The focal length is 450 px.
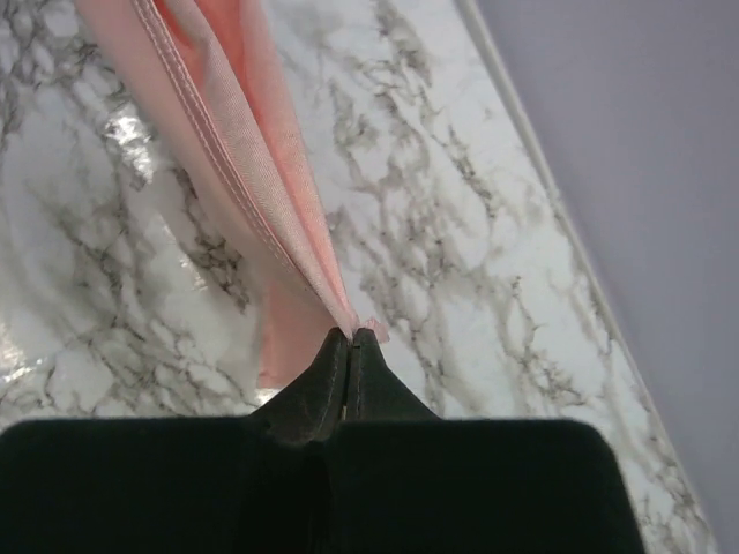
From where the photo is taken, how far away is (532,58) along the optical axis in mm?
441

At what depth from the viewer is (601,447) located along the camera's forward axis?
33 mm

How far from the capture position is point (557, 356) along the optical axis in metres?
0.455

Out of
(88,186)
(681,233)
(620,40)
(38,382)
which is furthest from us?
(681,233)

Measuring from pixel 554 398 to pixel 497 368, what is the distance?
2.91 inches

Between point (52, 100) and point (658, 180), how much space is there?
1.588 ft

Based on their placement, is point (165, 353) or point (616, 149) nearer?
point (165, 353)

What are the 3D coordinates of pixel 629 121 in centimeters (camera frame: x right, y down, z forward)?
(21.8, -13.4, 38.1)

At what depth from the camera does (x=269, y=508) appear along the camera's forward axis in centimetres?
4.6

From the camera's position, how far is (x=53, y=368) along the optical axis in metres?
0.312

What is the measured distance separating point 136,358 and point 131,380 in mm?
16

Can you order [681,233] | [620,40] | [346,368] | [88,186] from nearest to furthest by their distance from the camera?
1. [346,368]
2. [88,186]
3. [620,40]
4. [681,233]

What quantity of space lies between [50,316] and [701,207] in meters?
0.498

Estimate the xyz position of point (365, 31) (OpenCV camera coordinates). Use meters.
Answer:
(-0.007, -0.233, 0.423)

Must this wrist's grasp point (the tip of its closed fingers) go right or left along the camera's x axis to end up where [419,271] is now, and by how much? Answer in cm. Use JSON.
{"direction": "right", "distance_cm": 4.9}

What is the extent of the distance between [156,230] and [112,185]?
45 millimetres

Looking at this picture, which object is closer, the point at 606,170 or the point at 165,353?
the point at 165,353

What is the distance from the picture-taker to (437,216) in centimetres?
42.6

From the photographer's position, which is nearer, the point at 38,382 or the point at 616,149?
the point at 38,382

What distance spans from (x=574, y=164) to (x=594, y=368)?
21.2 centimetres

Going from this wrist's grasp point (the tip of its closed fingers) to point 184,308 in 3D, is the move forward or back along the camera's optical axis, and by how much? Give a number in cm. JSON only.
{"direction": "forward", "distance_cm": 19.5}

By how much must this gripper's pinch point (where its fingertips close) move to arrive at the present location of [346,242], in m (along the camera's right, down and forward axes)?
(-0.016, -0.051, 0.244)

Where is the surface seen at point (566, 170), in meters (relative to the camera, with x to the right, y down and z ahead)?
(0.200, -0.113, 0.466)

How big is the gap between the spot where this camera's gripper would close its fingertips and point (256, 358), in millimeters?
230

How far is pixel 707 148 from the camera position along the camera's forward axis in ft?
1.101

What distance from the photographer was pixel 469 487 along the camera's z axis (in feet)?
0.101

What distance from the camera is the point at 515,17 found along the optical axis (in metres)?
0.438
